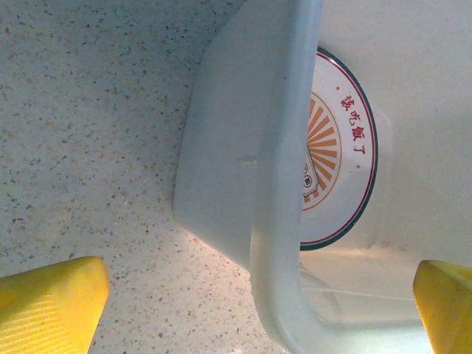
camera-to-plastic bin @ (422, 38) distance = 10 inches
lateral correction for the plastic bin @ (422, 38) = right
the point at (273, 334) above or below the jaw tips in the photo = below
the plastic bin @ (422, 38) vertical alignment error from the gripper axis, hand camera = 2 inches up
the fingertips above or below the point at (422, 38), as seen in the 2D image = below
